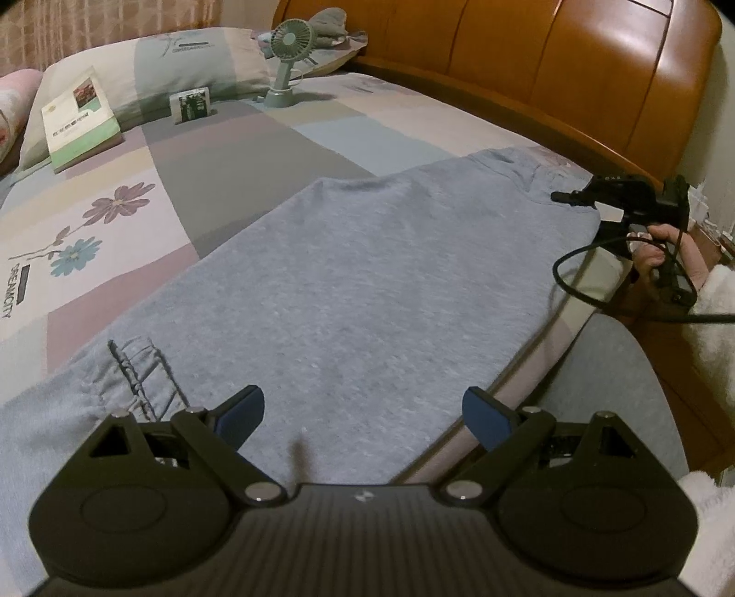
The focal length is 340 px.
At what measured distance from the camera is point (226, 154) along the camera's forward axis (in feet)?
1.47

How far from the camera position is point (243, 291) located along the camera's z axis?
25.6 centimetres

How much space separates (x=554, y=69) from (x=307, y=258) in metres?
0.74

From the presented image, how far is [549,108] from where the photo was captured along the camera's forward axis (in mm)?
597

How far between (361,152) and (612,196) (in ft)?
1.18

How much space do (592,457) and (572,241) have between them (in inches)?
13.90

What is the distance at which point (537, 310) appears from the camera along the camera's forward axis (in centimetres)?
27.1

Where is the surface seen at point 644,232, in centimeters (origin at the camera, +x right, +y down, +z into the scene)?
(32.3, -9.2, 28.6)

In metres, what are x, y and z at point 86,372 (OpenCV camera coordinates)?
(-0.170, 0.037, 0.160)

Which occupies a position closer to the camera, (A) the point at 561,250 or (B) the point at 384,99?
(A) the point at 561,250

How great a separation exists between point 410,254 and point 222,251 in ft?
0.55

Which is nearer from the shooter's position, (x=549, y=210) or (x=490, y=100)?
(x=549, y=210)

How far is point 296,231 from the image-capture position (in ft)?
1.01

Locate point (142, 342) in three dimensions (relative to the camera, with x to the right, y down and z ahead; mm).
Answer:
(-145, 19, 194)

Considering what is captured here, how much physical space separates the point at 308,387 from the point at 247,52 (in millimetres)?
861

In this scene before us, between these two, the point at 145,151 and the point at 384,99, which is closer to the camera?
the point at 145,151

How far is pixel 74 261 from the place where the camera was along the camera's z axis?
28.0cm

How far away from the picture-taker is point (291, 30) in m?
0.53

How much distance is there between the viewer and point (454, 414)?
20.7 centimetres

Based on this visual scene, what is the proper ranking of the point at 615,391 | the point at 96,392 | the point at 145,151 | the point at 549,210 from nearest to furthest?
1. the point at 96,392
2. the point at 615,391
3. the point at 549,210
4. the point at 145,151

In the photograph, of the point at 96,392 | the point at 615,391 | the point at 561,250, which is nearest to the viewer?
the point at 96,392

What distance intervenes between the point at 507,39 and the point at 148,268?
88.6 centimetres

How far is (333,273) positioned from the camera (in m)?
0.28
